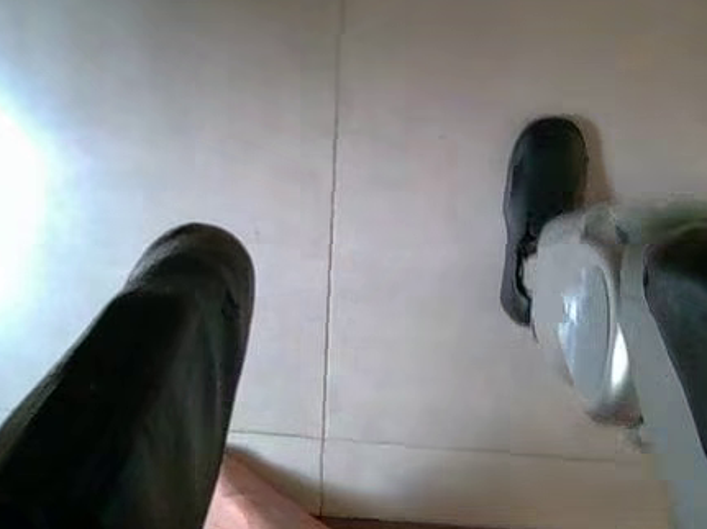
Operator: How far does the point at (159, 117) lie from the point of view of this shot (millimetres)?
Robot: Roughly 662 mm.
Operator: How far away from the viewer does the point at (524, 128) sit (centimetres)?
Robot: Roughly 61.5 cm.
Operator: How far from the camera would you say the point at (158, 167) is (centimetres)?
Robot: Roughly 67.8 cm.
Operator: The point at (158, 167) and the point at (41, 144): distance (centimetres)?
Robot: Roughly 12.0 cm.
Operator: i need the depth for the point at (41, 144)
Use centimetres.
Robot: Roughly 68.8 cm.
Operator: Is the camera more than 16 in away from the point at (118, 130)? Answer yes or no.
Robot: Yes.
